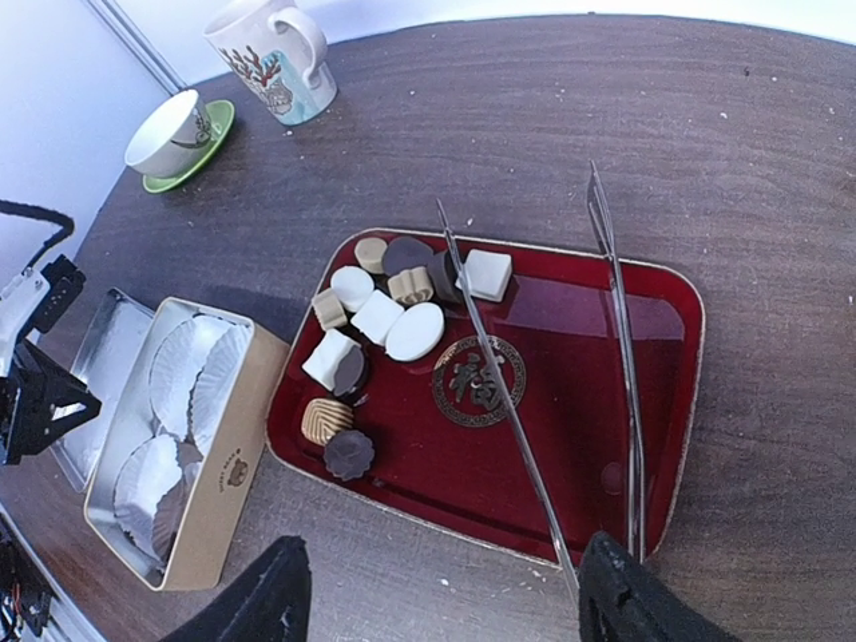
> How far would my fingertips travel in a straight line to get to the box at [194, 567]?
23.1 centimetres
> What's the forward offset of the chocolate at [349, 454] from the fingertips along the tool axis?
13.0 centimetres
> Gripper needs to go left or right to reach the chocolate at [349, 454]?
left
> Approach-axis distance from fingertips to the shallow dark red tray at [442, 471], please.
12.5 centimetres
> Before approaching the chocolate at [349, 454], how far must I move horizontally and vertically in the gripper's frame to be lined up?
left by 4.9 centimetres, then down by 8.0 centimetres
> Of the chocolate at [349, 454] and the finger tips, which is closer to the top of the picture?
the chocolate at [349, 454]
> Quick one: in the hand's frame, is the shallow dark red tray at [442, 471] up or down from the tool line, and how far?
down by 8.7 centimetres
